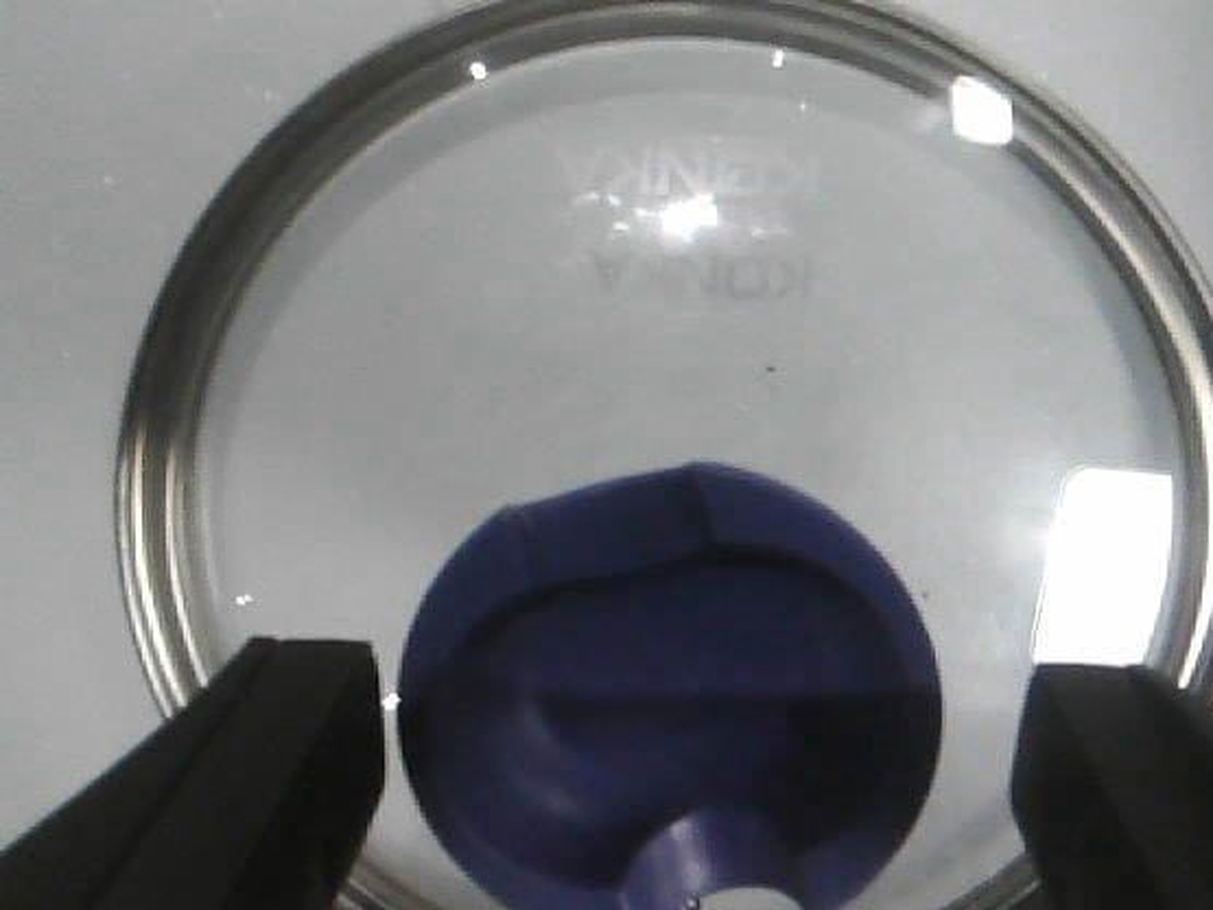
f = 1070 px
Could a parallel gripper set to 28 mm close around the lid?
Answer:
no
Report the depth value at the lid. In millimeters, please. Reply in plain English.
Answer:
Seen from the camera, the lid lies at a depth of 113 mm.
